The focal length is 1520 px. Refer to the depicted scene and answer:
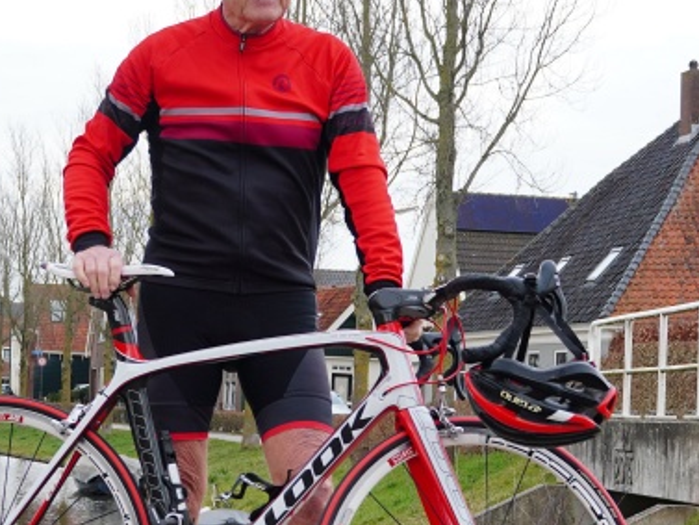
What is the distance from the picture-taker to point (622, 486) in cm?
1417

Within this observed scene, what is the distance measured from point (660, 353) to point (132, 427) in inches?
424

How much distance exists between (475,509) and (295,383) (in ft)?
1.86

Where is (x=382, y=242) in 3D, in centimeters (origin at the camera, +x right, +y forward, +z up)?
(9, 395, 5)

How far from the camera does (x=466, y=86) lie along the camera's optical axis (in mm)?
23922

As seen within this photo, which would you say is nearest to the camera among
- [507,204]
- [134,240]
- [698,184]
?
[698,184]

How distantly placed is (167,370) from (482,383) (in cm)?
82

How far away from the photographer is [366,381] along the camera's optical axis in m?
25.6

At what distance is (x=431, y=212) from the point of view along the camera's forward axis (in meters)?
48.7

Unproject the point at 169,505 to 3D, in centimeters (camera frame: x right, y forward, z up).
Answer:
(-44, 374, -60)

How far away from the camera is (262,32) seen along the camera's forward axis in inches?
157

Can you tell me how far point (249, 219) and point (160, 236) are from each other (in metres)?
0.26

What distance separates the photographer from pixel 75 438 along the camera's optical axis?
12.7ft

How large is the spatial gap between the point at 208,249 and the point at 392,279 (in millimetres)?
483

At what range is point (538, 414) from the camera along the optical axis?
347cm

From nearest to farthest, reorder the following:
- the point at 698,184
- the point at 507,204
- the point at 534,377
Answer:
the point at 534,377, the point at 698,184, the point at 507,204

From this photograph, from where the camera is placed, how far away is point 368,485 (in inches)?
138

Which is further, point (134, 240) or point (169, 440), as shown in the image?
point (134, 240)

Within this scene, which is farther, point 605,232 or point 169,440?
point 605,232

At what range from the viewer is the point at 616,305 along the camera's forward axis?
30.2m

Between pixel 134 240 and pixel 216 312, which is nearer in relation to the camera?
pixel 216 312

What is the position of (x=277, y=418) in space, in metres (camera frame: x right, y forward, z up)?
(-0.19, 3.92, -0.40)

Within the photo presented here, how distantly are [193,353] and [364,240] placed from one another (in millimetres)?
546
